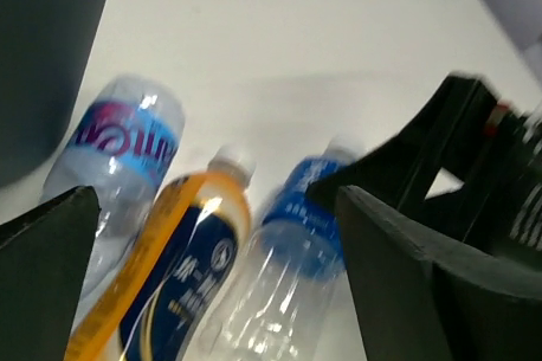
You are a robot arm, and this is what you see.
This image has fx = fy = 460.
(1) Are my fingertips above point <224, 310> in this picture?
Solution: Yes.
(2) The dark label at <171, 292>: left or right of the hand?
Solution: Left.
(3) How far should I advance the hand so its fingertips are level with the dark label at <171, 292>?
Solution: 1.1 cm.
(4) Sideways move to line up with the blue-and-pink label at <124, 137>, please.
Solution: 5.6 cm to the left.
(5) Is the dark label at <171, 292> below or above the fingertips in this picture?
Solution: Below.
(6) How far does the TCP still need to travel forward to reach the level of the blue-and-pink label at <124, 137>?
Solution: 8.9 cm.
